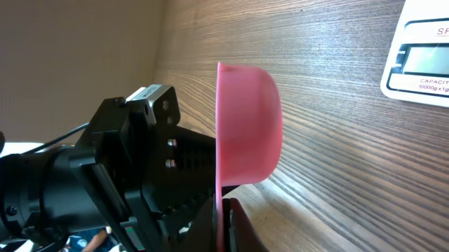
in my own camera frame should I move up or down so I'm pointing straight at the scale at pixel column 415, row 77 Up
Along the gripper's pointing direction, how far is the fingertip plane from the scale at pixel column 415, row 77? Roughly 0.110m
The pink scoop at pixel column 248, row 110: lateral and vertical shift needed to align the TCP? Right: 0.013m / up: 0.031m
